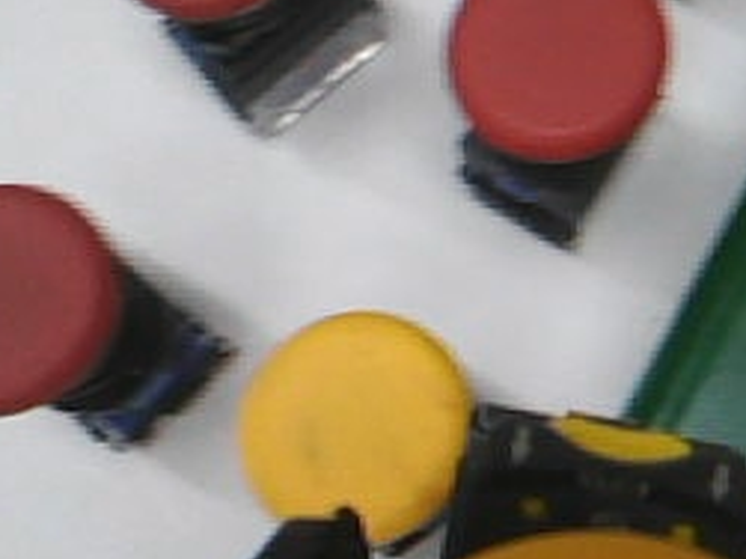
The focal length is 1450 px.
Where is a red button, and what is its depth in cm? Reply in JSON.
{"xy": [563, 40], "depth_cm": 24.3}
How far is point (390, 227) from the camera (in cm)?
31.6
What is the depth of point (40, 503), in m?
0.307
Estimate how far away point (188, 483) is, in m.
0.308
